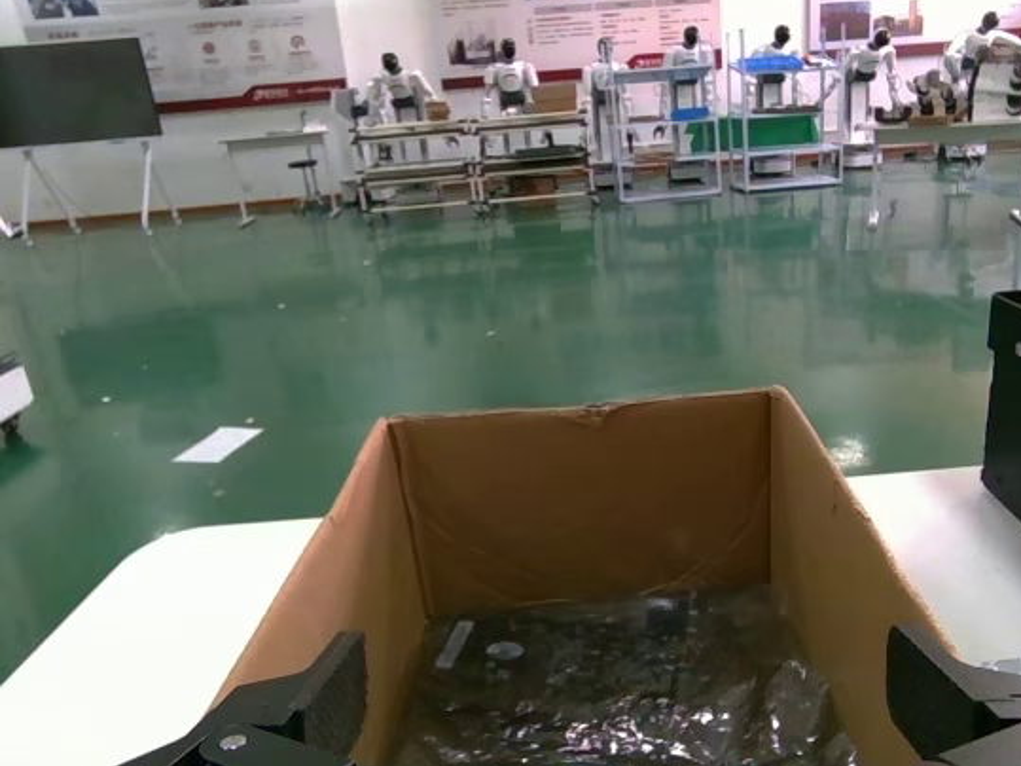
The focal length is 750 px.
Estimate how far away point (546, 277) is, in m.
4.57
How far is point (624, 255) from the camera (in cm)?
492.0
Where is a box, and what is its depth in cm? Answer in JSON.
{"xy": [465, 512], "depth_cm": 46.4}
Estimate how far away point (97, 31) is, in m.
6.34
